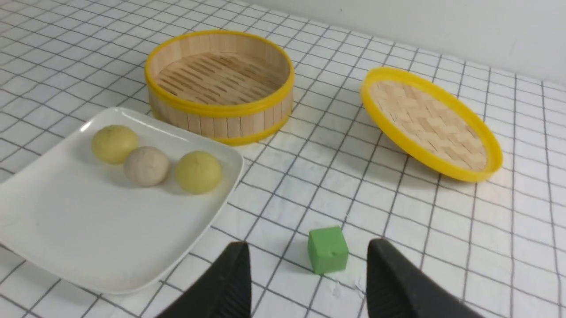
Prompt: Edge to edge, how wide is the small green cube at (327, 242), in m?
Response: 0.042 metres

Prompt: Give the depth of the small green cube at (327, 242) relative to the camera. Answer in m.
Response: 0.422 metres

